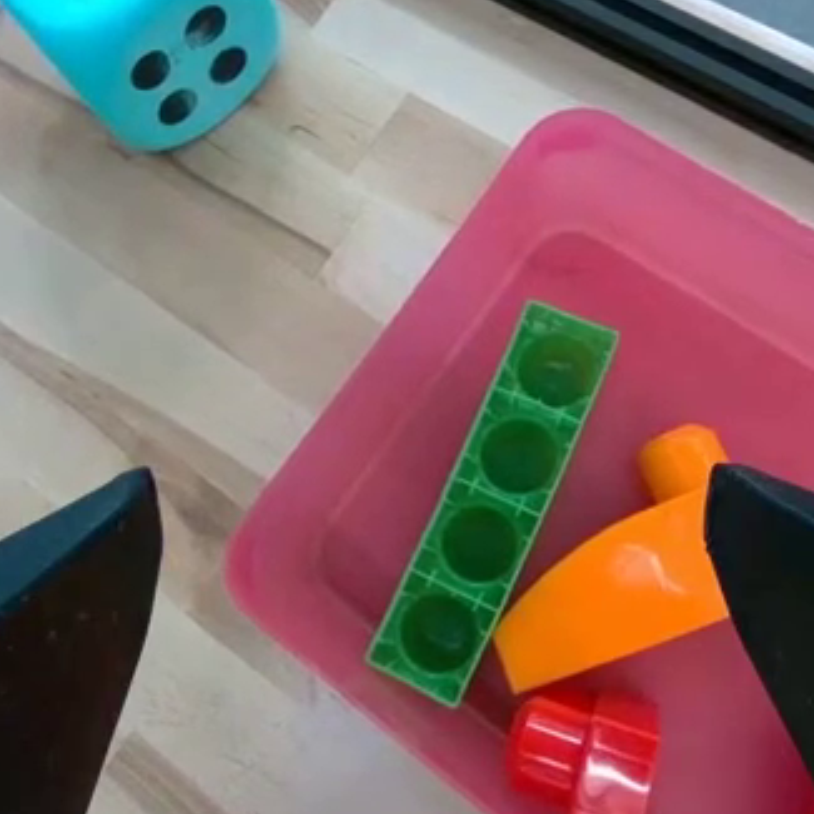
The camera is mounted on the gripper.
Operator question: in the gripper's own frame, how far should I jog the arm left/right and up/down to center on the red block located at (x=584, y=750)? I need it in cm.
Right 4.4cm, down 11.2cm

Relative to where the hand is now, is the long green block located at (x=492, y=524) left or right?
Right

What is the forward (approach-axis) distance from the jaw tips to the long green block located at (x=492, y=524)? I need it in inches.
About 5.1in

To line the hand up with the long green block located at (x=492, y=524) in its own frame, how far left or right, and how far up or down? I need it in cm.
Right 2.6cm, down 7.9cm

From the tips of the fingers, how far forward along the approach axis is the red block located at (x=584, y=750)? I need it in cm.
About 7.0cm

